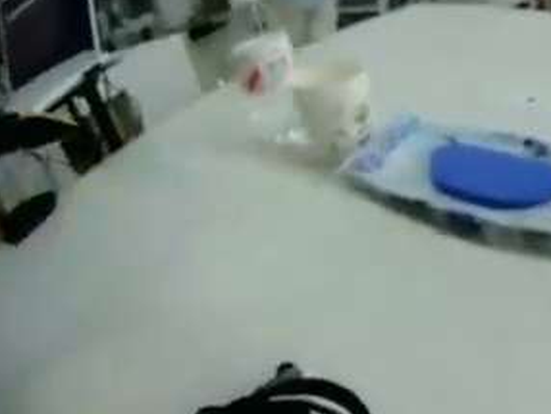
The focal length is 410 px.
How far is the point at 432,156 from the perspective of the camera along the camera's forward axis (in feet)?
1.006

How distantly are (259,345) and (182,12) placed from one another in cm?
539.6

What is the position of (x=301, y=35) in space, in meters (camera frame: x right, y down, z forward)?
(0.126, -1.128, 2.526)

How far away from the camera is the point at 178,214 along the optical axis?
38.2 cm

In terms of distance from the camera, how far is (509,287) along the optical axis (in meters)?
0.197

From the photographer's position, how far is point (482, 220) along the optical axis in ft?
0.749

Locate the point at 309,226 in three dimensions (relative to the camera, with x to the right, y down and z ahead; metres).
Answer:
(0.025, 0.014, 0.300)

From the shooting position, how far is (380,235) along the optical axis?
26.6cm

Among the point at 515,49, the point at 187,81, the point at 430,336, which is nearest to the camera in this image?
the point at 430,336

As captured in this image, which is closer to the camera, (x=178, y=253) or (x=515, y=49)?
(x=178, y=253)

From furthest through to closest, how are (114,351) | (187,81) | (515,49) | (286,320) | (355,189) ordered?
1. (187,81)
2. (515,49)
3. (355,189)
4. (114,351)
5. (286,320)

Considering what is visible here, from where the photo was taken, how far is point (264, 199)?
13.82 inches

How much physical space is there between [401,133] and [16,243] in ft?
1.674

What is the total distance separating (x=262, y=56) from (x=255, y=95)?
4.1 centimetres

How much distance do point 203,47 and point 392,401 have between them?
16.987ft

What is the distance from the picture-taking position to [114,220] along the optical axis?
424 mm

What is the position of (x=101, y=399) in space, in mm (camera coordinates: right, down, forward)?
(-120, 118, 229)

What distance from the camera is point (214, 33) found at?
16.316 feet

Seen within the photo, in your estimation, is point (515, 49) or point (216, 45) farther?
point (216, 45)

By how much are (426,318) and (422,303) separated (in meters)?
0.011

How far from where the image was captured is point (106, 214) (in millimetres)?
444

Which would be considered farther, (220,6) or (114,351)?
(220,6)

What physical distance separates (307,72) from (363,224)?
0.528 ft
